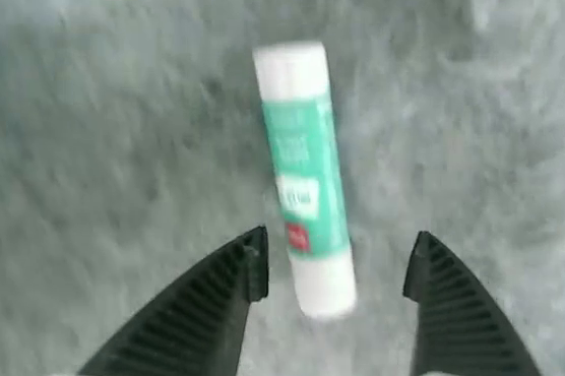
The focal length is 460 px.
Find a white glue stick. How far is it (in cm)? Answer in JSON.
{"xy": [303, 175], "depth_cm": 13.2}
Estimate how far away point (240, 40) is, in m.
0.136
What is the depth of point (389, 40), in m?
0.139
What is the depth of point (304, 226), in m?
0.137
